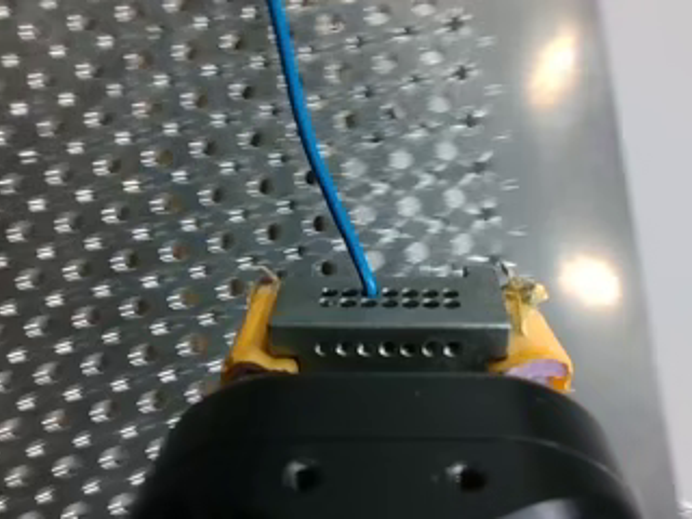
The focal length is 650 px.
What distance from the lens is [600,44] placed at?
27.0 cm

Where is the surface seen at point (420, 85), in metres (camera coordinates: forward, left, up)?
(0.273, -0.032, 0.074)

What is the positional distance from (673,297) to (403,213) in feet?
0.408

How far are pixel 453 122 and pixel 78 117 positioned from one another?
15.6 cm

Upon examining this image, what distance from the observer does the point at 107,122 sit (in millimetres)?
281

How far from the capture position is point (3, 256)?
283mm

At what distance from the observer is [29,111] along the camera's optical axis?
28.1 centimetres

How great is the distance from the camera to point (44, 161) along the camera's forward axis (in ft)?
0.918

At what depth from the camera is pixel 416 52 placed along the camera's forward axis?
0.273 meters

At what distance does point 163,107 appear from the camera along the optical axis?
0.277m

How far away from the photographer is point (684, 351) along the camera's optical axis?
0.908 feet

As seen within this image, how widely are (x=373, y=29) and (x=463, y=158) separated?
66 mm

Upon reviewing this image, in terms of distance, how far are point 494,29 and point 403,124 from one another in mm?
55

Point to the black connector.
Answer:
(386, 310)

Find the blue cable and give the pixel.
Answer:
(310,152)

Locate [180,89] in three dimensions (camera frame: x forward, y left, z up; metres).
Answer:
(0.277, 0.069, 0.071)
